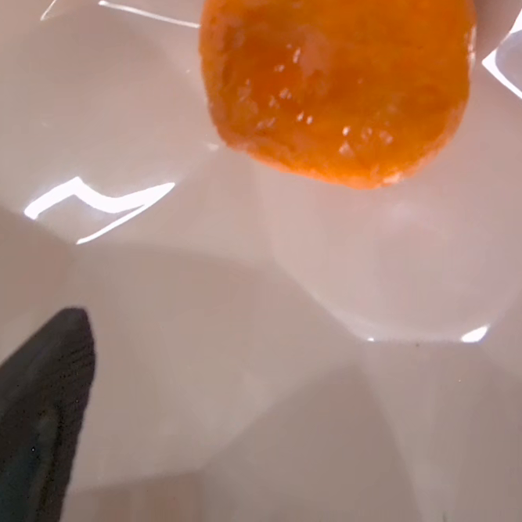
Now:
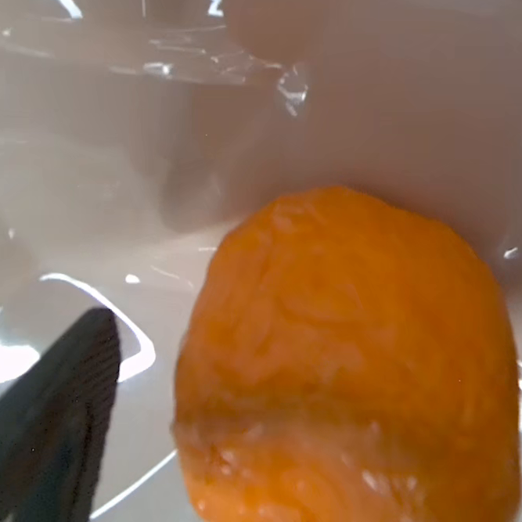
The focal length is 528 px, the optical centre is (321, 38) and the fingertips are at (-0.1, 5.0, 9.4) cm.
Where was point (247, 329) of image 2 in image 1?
out of view
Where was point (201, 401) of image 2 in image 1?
[223, 4]
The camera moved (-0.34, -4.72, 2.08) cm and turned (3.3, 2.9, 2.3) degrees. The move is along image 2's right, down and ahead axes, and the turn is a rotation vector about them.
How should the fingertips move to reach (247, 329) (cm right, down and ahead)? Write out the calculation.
Match in image 1: out of view, so can't triangulate
Depth by eye ≈ 7.5 cm
Right of the camera ≈ -1.1 cm
Down from the camera ≈ 3.9 cm
From the fingertips = (right, down, depth) - fingertips = (-1.1, 3.9, 7.5) - (-0.1, 5.0, 9.4) = (-1.0, -1.1, -1.9) cm
Between the fingers? no
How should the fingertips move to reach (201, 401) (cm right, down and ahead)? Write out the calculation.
Match in image 1: (223, 4)
Lens distortion: small
Without the rotation = (223, 4) rotated by (-3.3, -2.9, -2.3) degrees = (195, 39)
Shift in y = 39 - 401 = -362 px
Pixels from centre = 39 - 38 = 1 px
Depth = (focal length × move down - pixels from centre × move ahead) / shift = (528 × (-4.72) - 1 × 2.08) / (-362) = (-2492.16 - 2.08) / (-362) = -2494.24 / (-362) = 6.9 cm
Right of the camera ≈ -1.6 cm
Down from the camera ≈ 4.4 cm
From the fingertips = (right, down, depth) - fingertips = (-1.6, 4.4, 6.9) - (-0.1, 5.0, 9.4) = (-1.5, -0.6, -2.5) cm
Between the fingers? maybe
